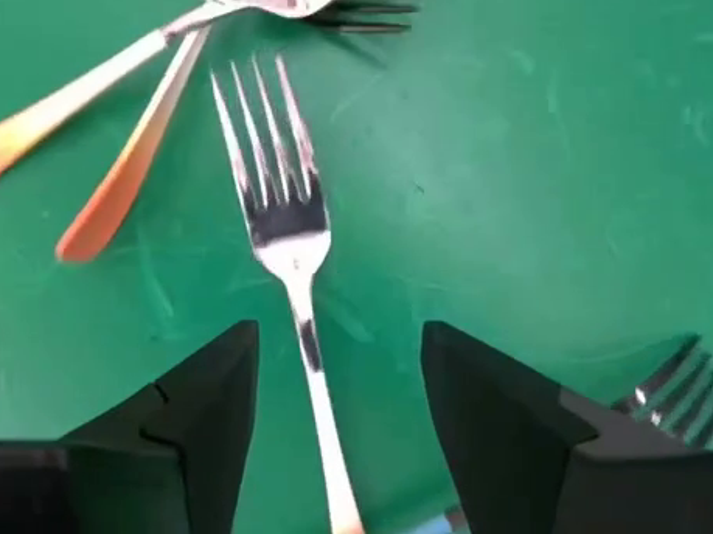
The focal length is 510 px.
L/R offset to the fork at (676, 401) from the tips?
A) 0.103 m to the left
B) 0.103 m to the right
B) 0.103 m to the right
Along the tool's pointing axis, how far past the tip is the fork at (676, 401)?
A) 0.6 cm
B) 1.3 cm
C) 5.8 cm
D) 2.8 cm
D) 2.8 cm
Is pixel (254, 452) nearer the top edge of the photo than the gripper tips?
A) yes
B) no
B) no
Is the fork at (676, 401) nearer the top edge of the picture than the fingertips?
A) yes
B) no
B) no
